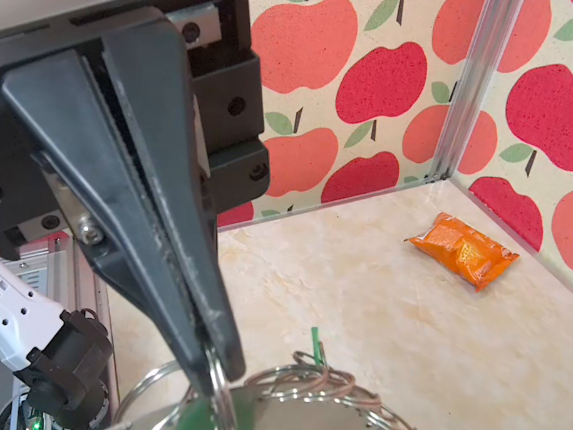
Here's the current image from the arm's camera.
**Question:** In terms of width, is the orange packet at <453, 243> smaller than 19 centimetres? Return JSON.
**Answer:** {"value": true}

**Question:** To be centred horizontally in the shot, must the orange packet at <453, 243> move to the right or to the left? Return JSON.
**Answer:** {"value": "left"}

